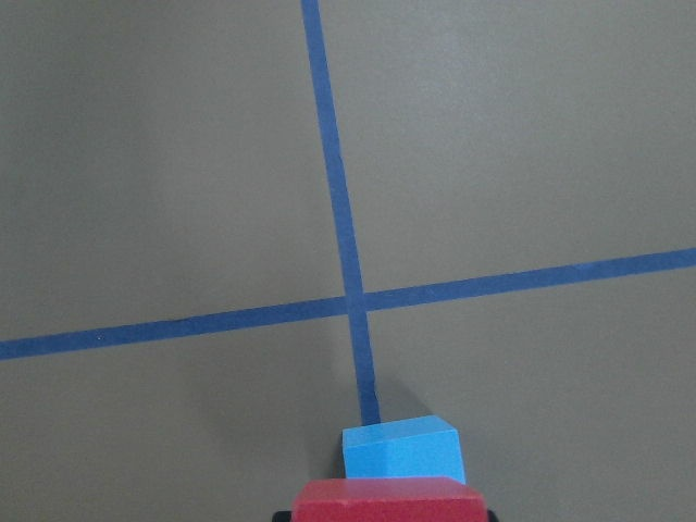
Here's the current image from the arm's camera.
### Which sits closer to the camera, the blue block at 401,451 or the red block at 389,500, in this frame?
the red block

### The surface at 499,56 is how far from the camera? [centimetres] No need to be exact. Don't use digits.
twenty-eight centimetres

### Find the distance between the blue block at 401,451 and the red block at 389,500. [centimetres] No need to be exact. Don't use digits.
five centimetres

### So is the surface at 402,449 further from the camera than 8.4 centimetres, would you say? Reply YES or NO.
YES

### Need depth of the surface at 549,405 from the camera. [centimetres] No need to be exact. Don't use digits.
twenty-five centimetres

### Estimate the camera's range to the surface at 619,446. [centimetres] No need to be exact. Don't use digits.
twenty-five centimetres

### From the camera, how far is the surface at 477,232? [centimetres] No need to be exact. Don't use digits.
twenty-six centimetres

